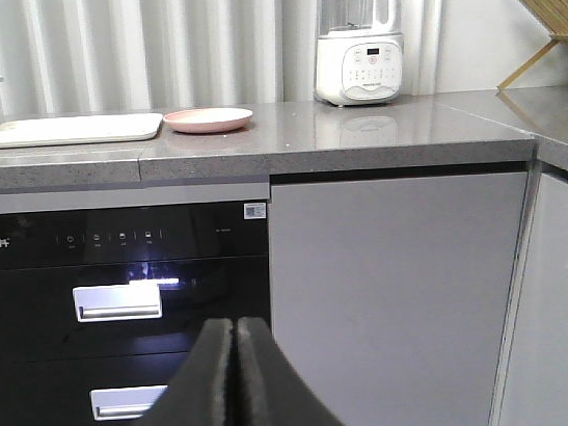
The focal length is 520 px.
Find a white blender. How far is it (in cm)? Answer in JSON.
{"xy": [361, 41], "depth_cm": 122.6}
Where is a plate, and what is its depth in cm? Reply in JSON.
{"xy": [105, 127], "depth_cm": 115.8}
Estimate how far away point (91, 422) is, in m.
1.101
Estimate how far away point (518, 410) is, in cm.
101.1
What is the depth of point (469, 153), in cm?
88.8
